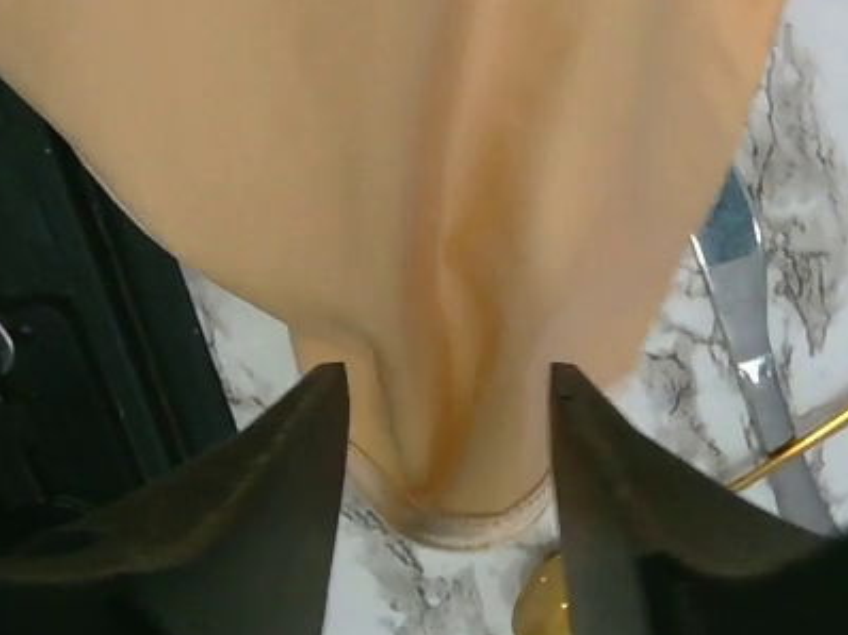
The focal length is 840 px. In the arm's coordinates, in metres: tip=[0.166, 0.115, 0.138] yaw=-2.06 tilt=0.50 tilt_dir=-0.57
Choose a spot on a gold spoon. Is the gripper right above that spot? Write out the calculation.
Gold spoon: at (544, 599)
Going straight down, the gripper lands at: (444, 225)
Offset right in the picture ≈ 0.033 m
Offset up in the picture ≈ -0.153 m
Picture right, in the arm's axes = (cos(yaw), sin(yaw)) = (cos(-2.06), sin(-2.06)) = (-0.470, -0.883)
Picture up, in the arm's axes = (-sin(yaw), cos(yaw)) = (0.883, -0.470)
Move = offset right × picture right + offset up × picture up = 0.033 × (-0.470, -0.883) + (-0.153) × (0.883, -0.470) = (-0.151, 0.043) m
Target = tip + move = (0.166, 0.115) + (-0.151, 0.043) = (0.015, 0.158) m
Length of the move = √((-0.151)² + 0.043²) = 0.157 m
Lined up (within 0.02 m)? 0.157 ≥ 0.02, so no
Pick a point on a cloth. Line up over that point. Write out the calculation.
Cloth: at (401, 35)
Going straight down, the gripper lands at: (444, 225)
Offset right in the picture ≈ -0.010 m
Offset up in the picture ≈ 0.050 m
Picture right, in the arm's axes = (cos(yaw), sin(yaw)) = (cos(-2.06), sin(-2.06)) = (-0.470, -0.883)
Picture up, in the arm's axes = (-sin(yaw), cos(yaw)) = (0.883, -0.470)
Move = offset right × picture right + offset up × picture up = -0.010 × (-0.470, -0.883) + 0.050 × (0.883, -0.470) = (0.049, -0.015) m
Target = tip + move = (0.166, 0.115) + (0.049, -0.015) = (0.215, 0.100) m
Length of the move = √(0.049² + (-0.015)²) = 0.051 m
Lined up to begin with (within 0.02 m)? 0.051 ≥ 0.02, so no
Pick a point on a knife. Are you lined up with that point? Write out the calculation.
Knife: at (727, 246)
Going straight down, the gripper lands at: (444, 225)
Offset right in the picture ≈ 0.094 m
Offset up in the picture ≈ -0.021 m
Picture right, in the arm's axes = (cos(yaw), sin(yaw)) = (cos(-2.06), sin(-2.06)) = (-0.470, -0.883)
Picture up, in the arm's axes = (-sin(yaw), cos(yaw)) = (0.883, -0.470)
Move = offset right × picture right + offset up × picture up = 0.094 × (-0.470, -0.883) + (-0.021) × (0.883, -0.470) = (-0.063, -0.073) m
Target = tip + move = (0.166, 0.115) + (-0.063, -0.073) = (0.103, 0.042) m
Length of the move = √((-0.063)² + (-0.073)²) = 0.096 m
Lined up (within 0.02 m)? 0.096 ≥ 0.02, so no
